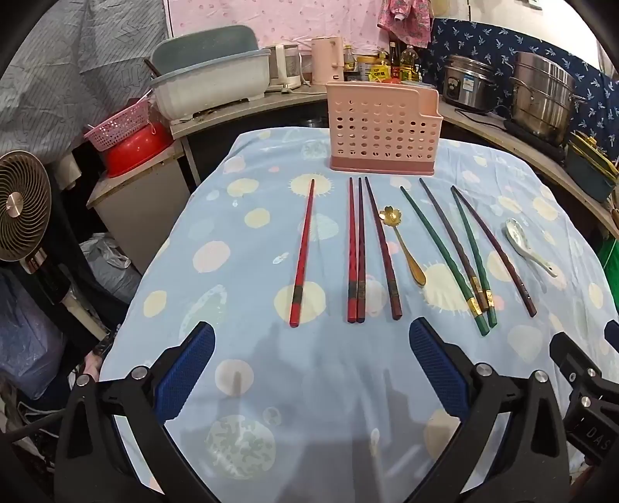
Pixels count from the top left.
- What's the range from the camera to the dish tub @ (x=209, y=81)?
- about 54.1 cm
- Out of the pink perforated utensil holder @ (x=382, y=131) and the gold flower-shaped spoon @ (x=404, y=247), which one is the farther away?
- the pink perforated utensil holder
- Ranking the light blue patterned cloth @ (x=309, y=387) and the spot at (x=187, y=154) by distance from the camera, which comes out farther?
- the spot at (x=187, y=154)
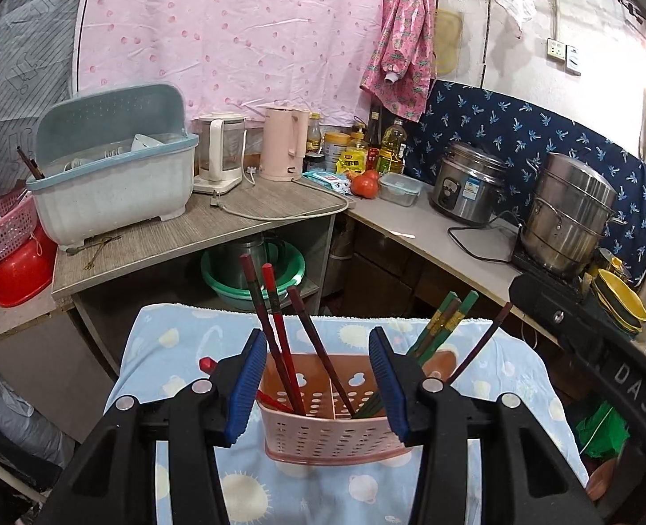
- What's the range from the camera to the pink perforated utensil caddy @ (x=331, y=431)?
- about 19.4 cm
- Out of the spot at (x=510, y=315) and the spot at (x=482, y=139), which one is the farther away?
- the spot at (x=482, y=139)
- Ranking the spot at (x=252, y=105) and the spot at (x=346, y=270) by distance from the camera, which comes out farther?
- the spot at (x=346, y=270)
